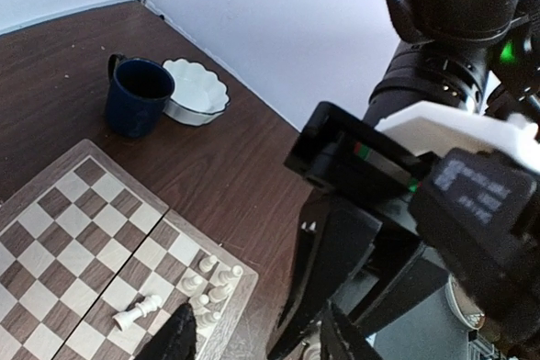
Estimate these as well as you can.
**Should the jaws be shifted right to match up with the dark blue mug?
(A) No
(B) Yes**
(A) No

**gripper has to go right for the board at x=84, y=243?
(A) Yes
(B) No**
(B) No

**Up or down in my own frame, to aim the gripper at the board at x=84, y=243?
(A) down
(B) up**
(A) down

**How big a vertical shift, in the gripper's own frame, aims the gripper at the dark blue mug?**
0.9 cm up.

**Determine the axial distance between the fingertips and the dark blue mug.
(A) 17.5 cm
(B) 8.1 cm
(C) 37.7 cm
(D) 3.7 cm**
(C) 37.7 cm

